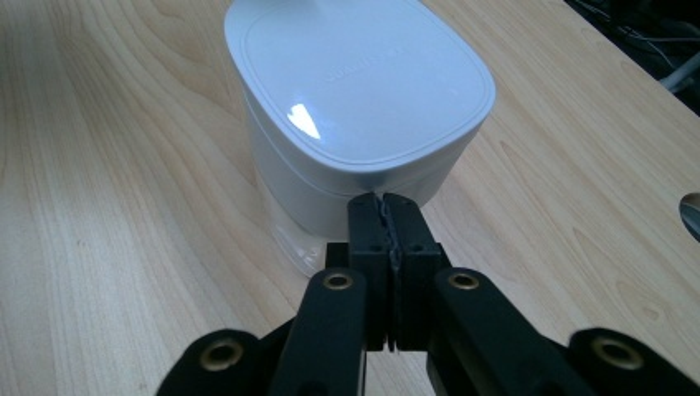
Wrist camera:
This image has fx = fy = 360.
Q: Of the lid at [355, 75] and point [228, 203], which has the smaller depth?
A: The lid at [355, 75]
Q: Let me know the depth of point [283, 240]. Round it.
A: 20 cm
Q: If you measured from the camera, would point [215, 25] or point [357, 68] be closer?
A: Point [357, 68]
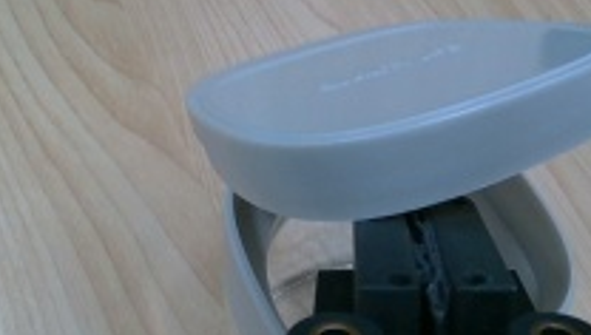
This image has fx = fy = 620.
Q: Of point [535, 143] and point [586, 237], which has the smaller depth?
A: Point [535, 143]
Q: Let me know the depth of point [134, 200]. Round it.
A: 26 cm
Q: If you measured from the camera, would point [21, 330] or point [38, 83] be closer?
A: Point [21, 330]
